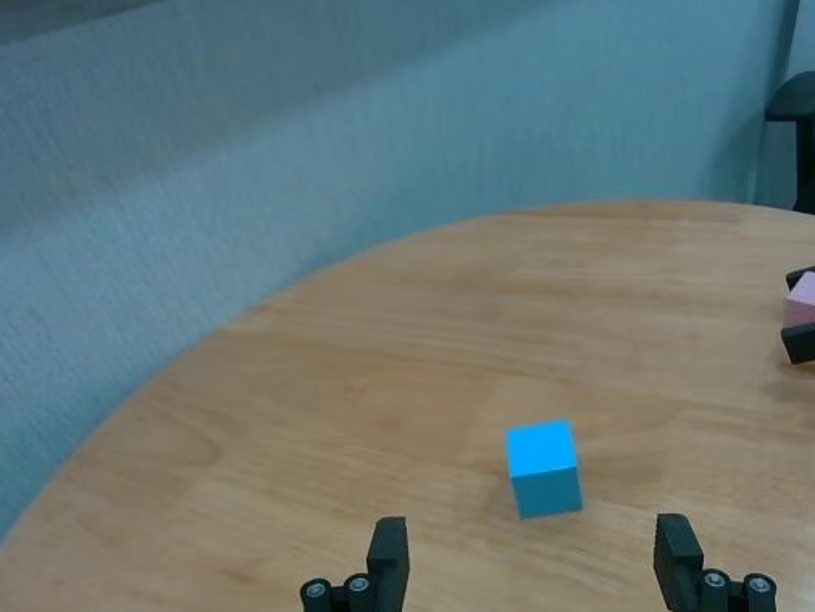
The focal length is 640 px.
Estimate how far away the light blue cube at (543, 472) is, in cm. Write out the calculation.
Physical span: about 4.1 cm
Endpoints: (536, 425), (550, 514)
Span in the image = sqrt((550 - 536)^2 + (514 - 425)^2) = 90 px
Distance from the camera = focal length * physical span / span in the image = 640 * 4.1 / 90 = 29.2 cm
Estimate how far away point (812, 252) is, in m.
0.421
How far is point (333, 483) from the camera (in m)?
0.333
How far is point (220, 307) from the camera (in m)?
0.479
